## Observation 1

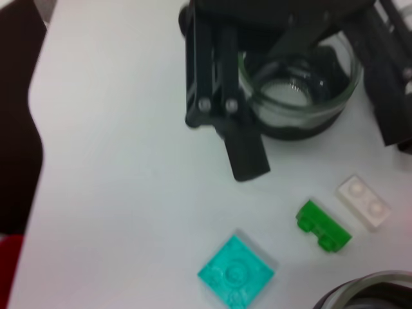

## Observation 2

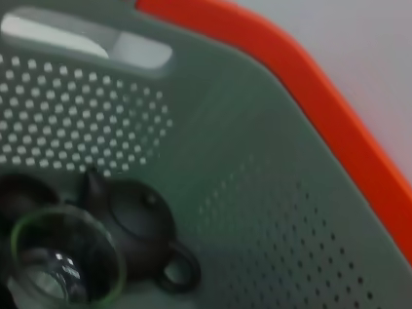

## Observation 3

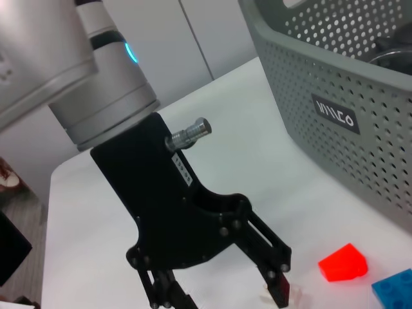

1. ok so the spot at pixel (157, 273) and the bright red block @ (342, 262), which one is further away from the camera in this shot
the bright red block @ (342, 262)
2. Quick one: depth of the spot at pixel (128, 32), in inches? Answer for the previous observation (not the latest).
13.8 inches
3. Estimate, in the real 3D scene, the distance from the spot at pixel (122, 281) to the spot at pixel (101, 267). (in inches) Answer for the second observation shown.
1.0 inches
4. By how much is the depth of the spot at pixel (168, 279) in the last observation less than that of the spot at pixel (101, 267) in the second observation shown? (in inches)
4.8 inches
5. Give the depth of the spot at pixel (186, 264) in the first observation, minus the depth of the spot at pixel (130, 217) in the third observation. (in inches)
-9.6 inches
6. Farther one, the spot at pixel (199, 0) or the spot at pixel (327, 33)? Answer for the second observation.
the spot at pixel (327, 33)
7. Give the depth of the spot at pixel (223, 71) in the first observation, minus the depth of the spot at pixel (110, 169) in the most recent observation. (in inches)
-2.8 inches
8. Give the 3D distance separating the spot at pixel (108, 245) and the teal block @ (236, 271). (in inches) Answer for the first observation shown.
3.1 inches
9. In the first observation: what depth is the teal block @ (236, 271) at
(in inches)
8.7 inches
